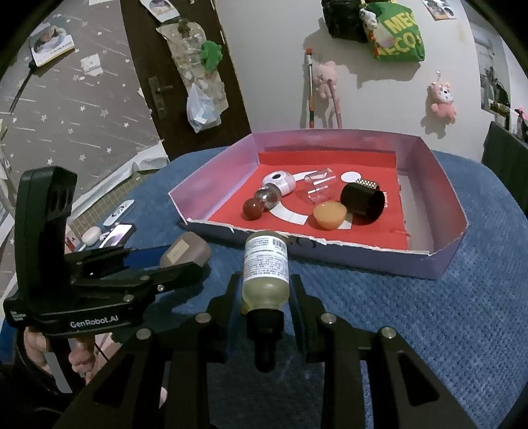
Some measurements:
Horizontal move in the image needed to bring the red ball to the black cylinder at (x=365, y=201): right.
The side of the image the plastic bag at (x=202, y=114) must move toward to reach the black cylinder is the right.
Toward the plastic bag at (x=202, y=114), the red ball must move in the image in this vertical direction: up.
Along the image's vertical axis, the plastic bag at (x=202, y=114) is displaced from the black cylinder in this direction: up.
